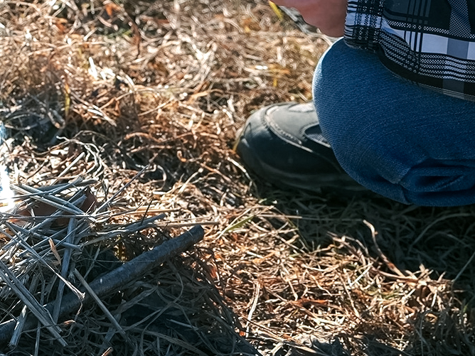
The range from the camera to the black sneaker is 97.0 centimetres.
